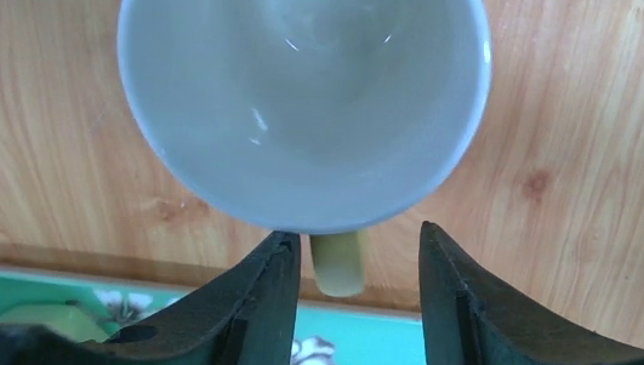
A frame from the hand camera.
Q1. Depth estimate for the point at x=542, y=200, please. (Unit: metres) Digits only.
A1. 0.237

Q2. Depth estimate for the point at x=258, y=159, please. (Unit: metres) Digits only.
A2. 0.141

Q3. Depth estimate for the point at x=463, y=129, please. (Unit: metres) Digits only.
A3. 0.110

